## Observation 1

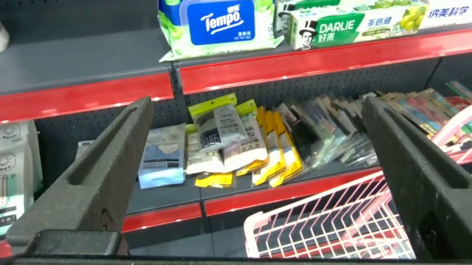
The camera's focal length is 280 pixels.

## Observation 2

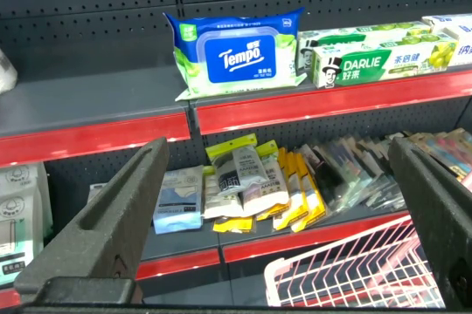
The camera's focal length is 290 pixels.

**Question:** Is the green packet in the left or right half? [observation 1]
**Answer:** right

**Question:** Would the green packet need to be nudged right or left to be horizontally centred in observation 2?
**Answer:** left

